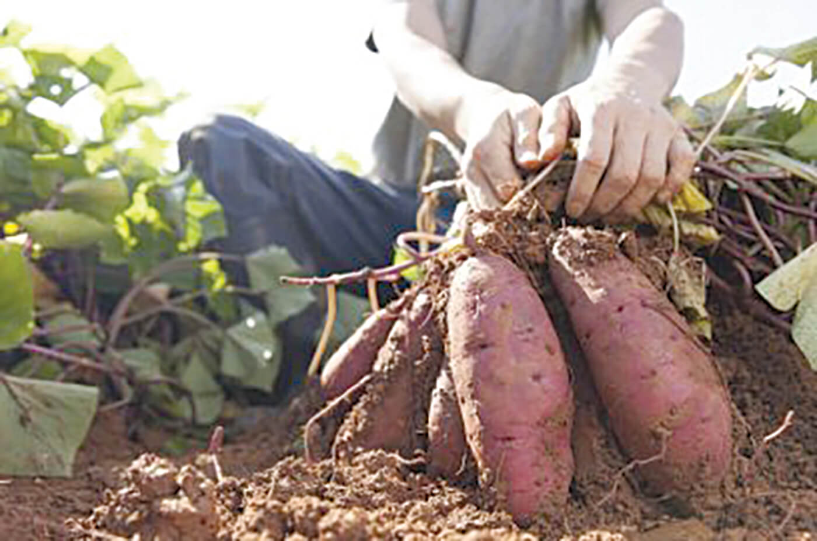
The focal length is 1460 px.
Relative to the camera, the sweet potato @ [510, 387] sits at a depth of 105.9 centimetres.
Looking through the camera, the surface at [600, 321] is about 109.8 centimetres away.
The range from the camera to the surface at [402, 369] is 118.3 centimetres.
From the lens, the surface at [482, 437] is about 105.9 centimetres away.
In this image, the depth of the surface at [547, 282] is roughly 115.8 centimetres.
